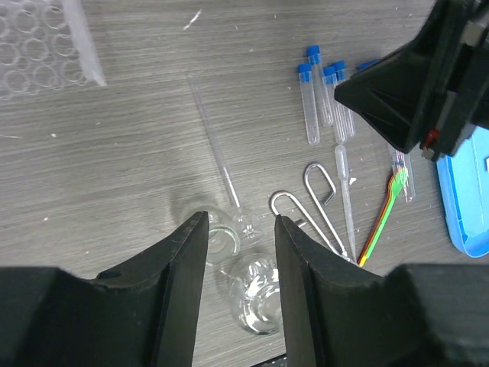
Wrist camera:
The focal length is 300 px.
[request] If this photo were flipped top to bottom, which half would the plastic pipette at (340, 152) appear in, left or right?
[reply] right
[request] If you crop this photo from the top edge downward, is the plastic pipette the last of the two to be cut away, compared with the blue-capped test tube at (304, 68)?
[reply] yes
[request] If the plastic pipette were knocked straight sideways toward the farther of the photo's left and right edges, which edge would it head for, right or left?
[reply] left
